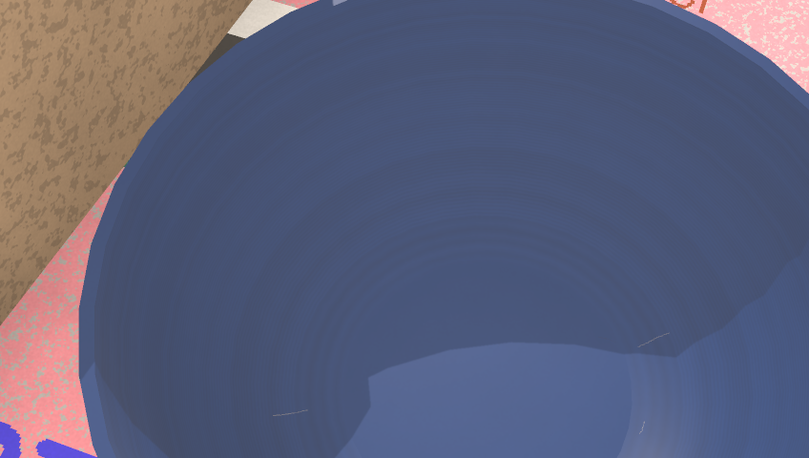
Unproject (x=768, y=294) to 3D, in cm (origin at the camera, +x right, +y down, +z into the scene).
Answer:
(8.1, 1.4, 27.7)

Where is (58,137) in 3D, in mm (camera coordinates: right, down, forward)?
(-80, -21, 289)

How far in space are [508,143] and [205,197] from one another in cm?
7.6

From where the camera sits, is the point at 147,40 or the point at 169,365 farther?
the point at 147,40

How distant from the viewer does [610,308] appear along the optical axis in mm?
296

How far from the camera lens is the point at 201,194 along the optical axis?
0.277 metres

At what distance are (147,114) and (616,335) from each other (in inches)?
5.18

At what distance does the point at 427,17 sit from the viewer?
0.944ft

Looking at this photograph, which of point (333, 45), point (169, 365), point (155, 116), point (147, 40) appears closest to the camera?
point (169, 365)

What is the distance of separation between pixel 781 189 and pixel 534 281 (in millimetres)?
62

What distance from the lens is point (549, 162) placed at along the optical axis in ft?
0.995

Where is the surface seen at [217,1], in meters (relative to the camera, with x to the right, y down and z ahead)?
(-0.050, -0.060, 0.330)

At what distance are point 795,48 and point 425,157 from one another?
11.1cm

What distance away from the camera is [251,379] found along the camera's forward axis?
11.03 inches

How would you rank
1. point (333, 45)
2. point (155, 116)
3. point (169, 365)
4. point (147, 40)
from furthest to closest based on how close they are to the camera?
point (155, 116), point (147, 40), point (333, 45), point (169, 365)

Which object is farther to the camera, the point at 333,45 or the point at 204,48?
the point at 204,48

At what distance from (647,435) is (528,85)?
8.6 cm

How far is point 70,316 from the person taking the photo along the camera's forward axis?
0.992ft

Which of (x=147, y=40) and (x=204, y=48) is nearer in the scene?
(x=147, y=40)

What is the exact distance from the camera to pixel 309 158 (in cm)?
29.4

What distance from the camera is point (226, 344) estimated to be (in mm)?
278

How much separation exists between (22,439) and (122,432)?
0.062m

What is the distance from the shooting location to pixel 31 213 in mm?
292
